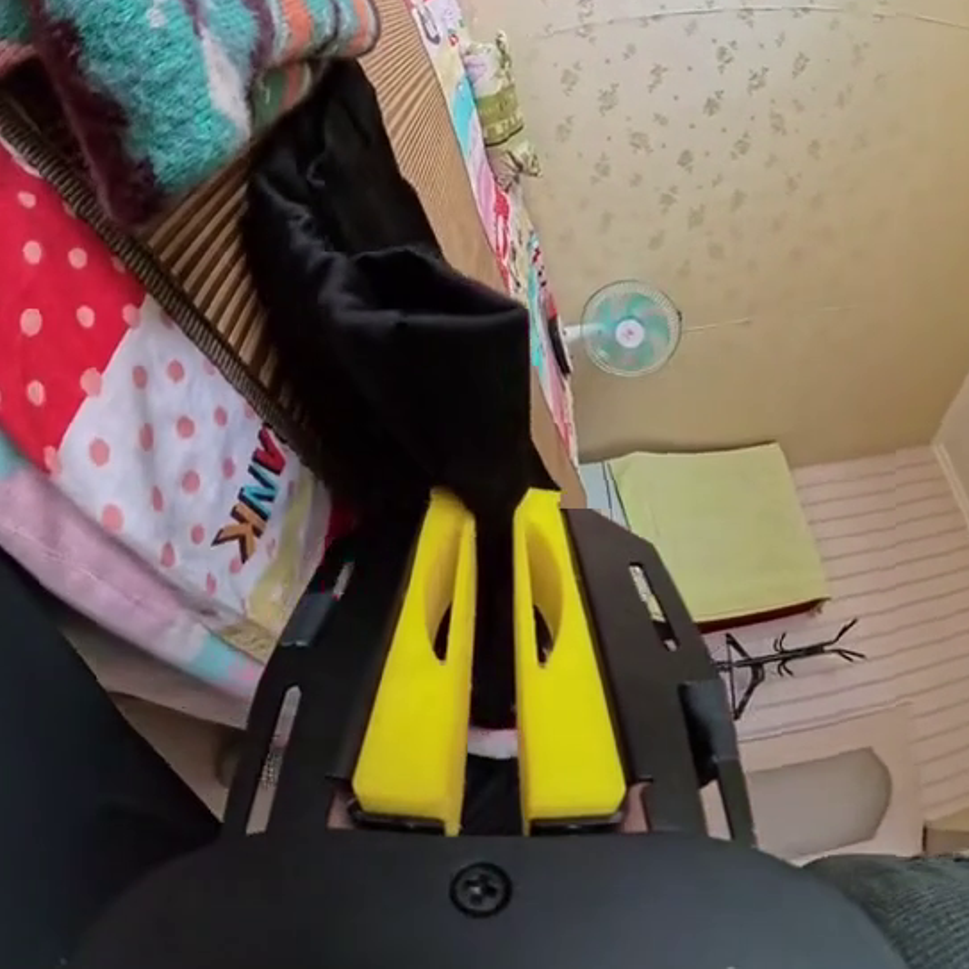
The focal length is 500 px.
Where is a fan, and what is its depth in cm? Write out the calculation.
Location: (630, 329)
Edges: (589, 300), (669, 358)
Apparent size = sqrt((669 - 589)^2 + (358 - 300)^2) = 99 px
True size: about 45.8 cm
Distance = focal length * true size / apparent size = 500 * 45.8 / 99 = 231.3 cm
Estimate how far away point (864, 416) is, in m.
3.141
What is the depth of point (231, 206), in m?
0.260
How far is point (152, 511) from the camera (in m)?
0.201
